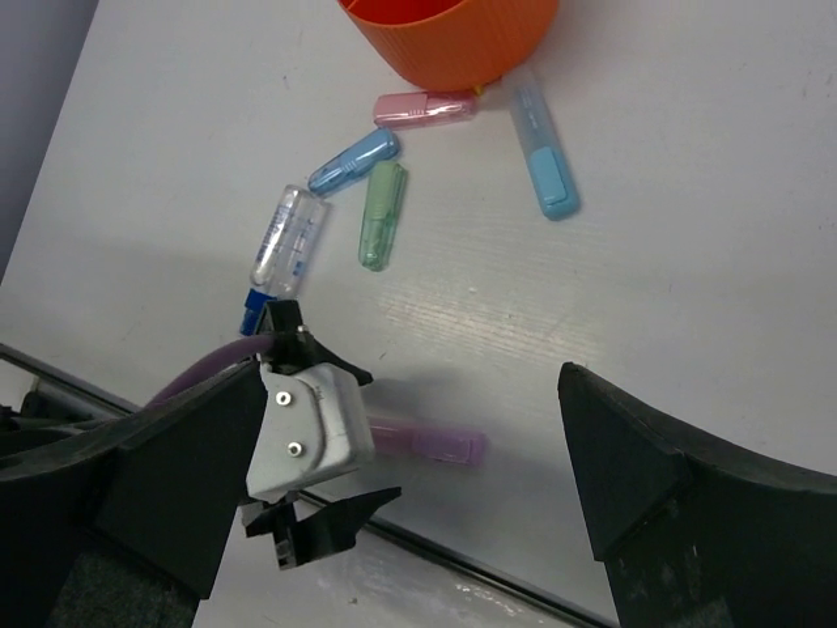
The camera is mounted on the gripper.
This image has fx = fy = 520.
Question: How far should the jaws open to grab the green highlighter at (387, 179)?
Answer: 0.026 m

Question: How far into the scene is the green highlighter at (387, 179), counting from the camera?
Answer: 0.394 m

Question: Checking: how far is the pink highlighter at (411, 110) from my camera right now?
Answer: 0.399 m

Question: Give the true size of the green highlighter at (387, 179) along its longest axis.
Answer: 0.085 m

